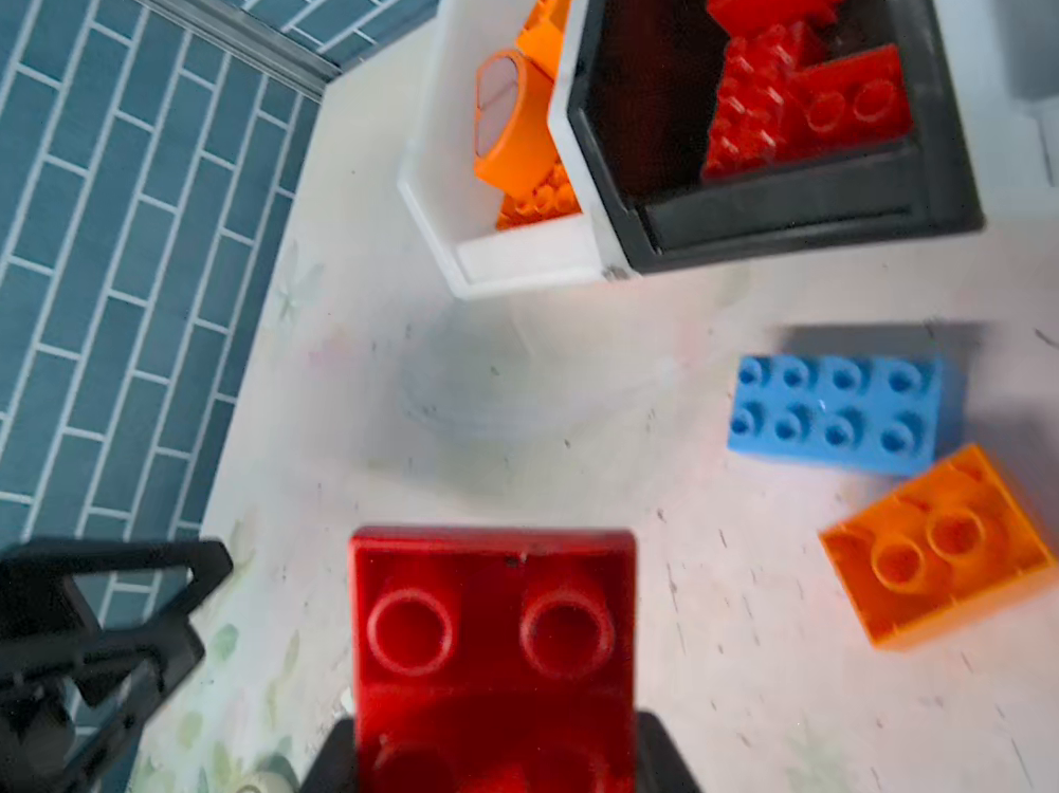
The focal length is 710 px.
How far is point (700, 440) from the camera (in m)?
0.278
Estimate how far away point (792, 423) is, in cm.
22.7
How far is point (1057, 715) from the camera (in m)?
0.176
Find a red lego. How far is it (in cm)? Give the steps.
Pixel: (494, 615)
Edge pixels: (357, 738), (635, 738)
Size in pixels = 635 - 357 = 278 px
Real size: about 3.0 cm
Depth = focal length * real size / size in pixels = 710 * 3.0 / 278 = 7.7 cm
